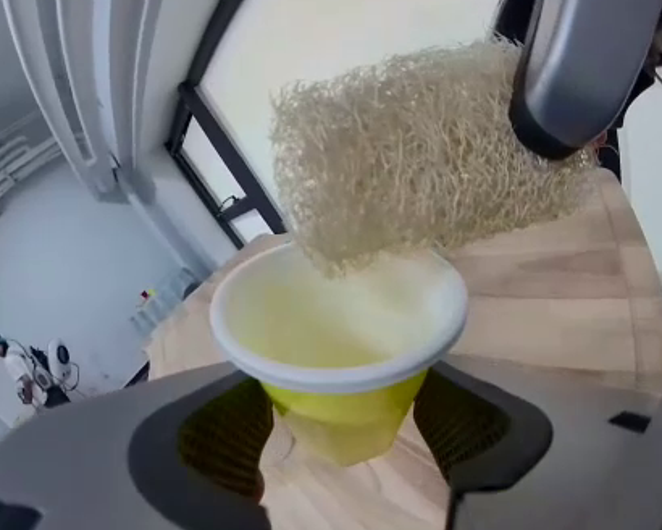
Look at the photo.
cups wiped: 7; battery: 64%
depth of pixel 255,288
Approximately 0.10 meters
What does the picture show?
A gripper holds a yellow-green cup with a white rim over a wooden table, while a pale, fibrous block is held above it.
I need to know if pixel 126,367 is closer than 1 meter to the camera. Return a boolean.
False
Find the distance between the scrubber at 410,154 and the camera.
Approximately 0.05 meters
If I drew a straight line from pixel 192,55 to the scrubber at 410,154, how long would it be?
Approximately 1.61 meters
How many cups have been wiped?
7 cups
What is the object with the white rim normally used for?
Holding drinks
